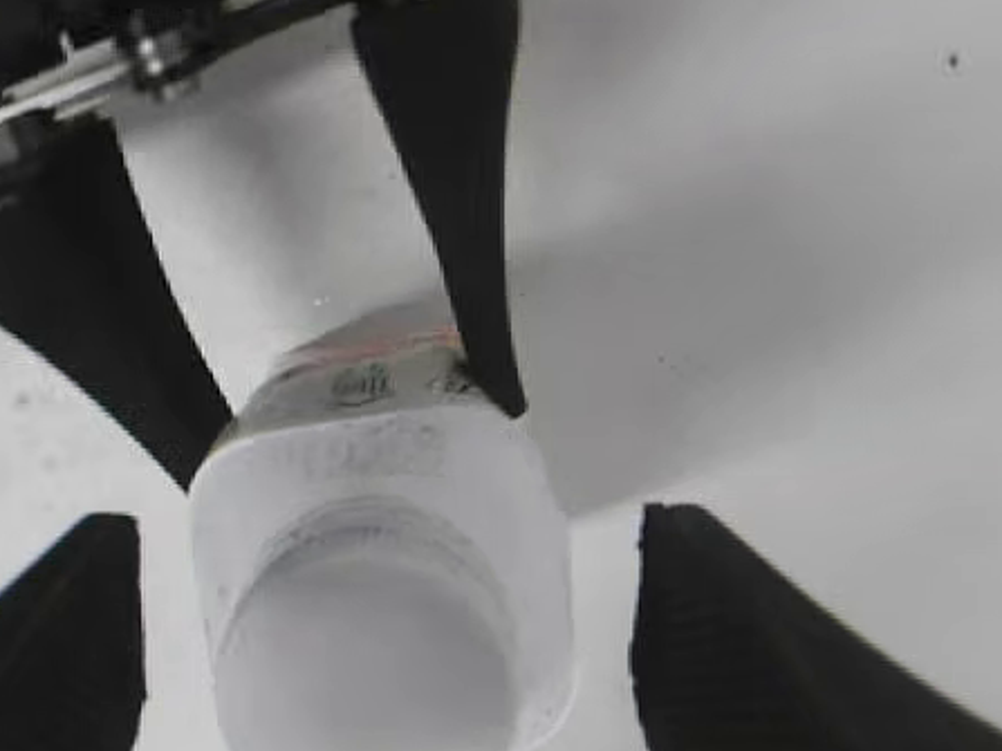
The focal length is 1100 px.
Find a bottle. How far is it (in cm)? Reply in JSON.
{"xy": [384, 550], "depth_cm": 13.7}
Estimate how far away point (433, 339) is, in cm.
23.7
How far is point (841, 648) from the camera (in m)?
0.088
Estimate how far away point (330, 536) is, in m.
0.141
